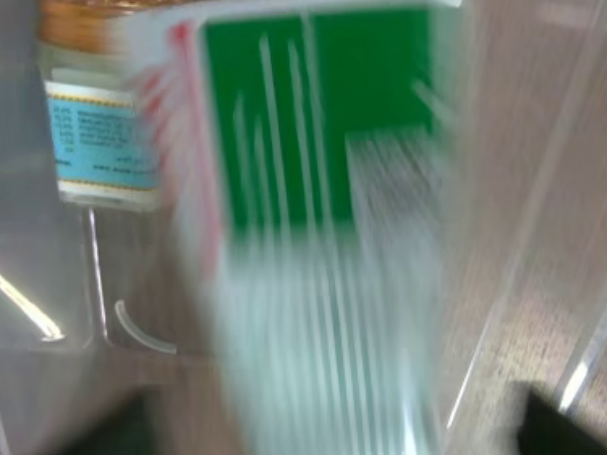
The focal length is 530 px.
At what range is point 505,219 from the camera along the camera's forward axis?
0.19m

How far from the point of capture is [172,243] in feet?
0.65

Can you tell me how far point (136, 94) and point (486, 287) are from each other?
0.15 m

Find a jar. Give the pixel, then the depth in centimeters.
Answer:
[99,96], 12.7 centimeters

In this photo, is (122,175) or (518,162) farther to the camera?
(518,162)

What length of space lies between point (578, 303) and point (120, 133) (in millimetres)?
184

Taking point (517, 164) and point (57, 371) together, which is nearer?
point (517, 164)

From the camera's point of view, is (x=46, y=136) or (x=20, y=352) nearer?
(x=46, y=136)

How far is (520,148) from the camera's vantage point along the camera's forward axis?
0.18m

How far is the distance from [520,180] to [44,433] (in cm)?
23.5

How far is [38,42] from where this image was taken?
12.8cm

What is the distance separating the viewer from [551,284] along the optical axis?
0.669ft

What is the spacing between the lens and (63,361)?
0.23 m

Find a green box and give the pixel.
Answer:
(308, 162)

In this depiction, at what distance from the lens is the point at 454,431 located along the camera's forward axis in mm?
245

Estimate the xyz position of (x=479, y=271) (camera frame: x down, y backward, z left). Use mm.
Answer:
(17, -201, -69)

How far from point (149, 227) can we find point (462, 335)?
0.13 m

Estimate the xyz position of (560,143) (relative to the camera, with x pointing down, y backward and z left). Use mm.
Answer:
(-29, -176, -89)

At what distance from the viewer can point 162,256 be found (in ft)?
0.66
